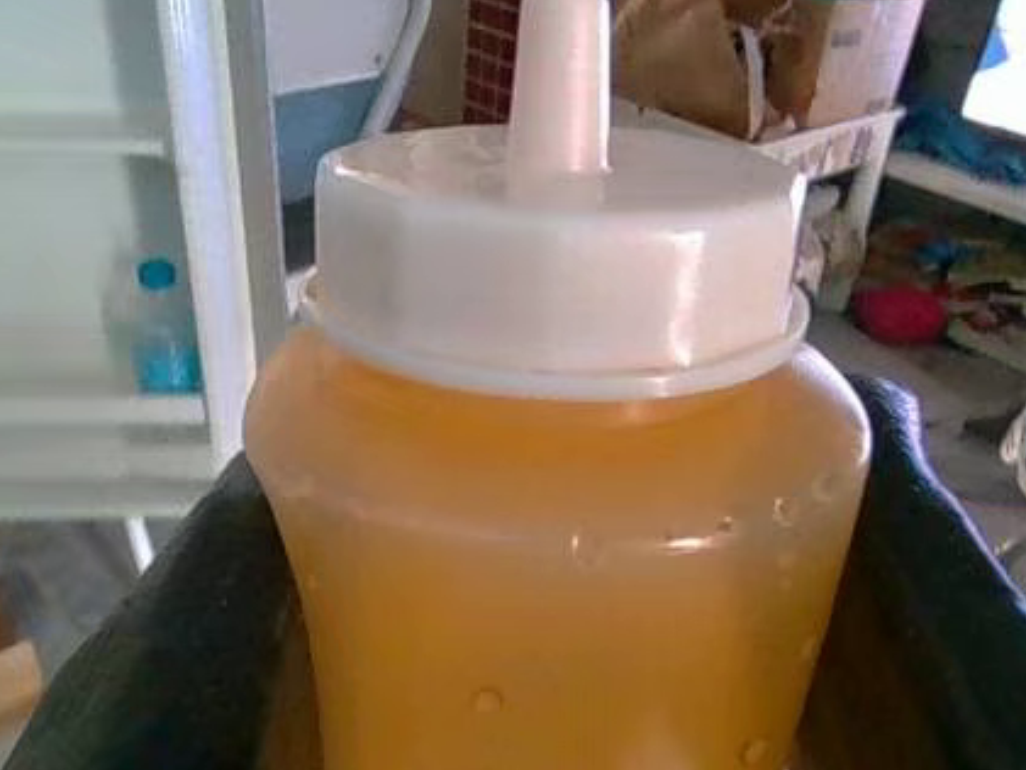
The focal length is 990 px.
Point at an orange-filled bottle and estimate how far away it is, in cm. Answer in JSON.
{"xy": [559, 454], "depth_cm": 6.3}
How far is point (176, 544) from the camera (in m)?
0.07
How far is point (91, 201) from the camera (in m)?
0.79
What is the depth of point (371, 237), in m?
0.06
